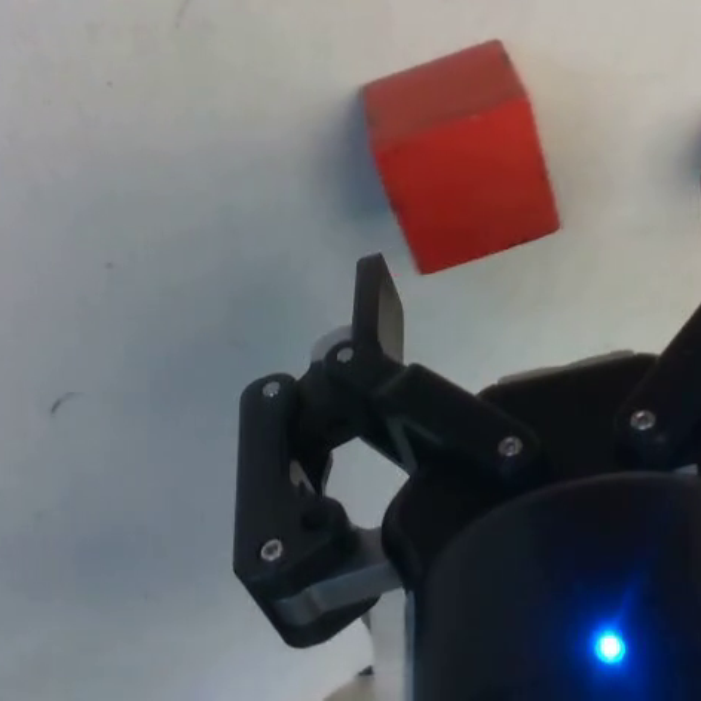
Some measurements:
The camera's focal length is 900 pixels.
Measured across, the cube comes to 5 cm.
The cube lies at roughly 27 cm from the camera.
